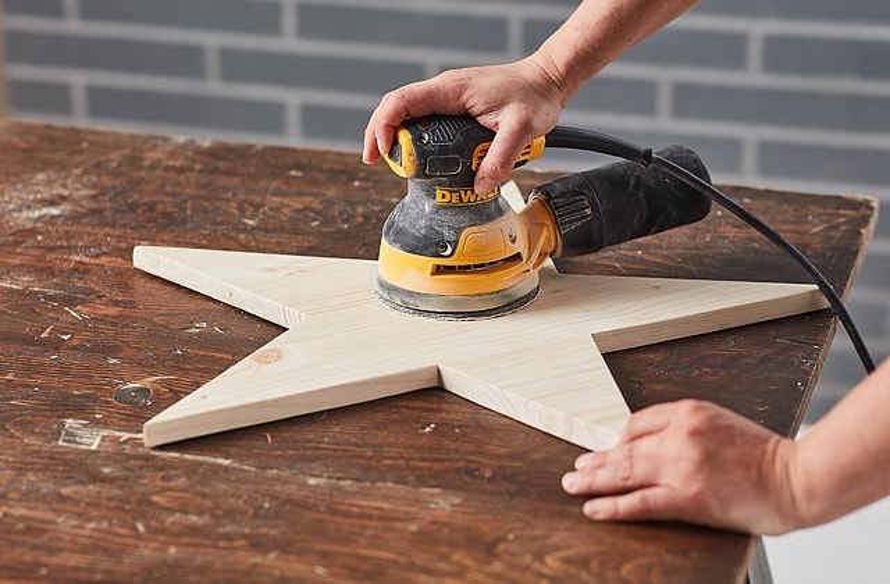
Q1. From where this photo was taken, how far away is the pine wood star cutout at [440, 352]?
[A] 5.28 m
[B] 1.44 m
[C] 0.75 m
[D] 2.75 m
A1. [B] 1.44 m

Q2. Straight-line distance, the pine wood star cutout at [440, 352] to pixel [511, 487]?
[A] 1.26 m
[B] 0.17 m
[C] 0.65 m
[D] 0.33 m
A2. [B] 0.17 m

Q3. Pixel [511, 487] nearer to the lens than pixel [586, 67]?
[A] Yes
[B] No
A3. [A] Yes

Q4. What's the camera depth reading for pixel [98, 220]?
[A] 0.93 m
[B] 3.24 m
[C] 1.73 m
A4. [C] 1.73 m

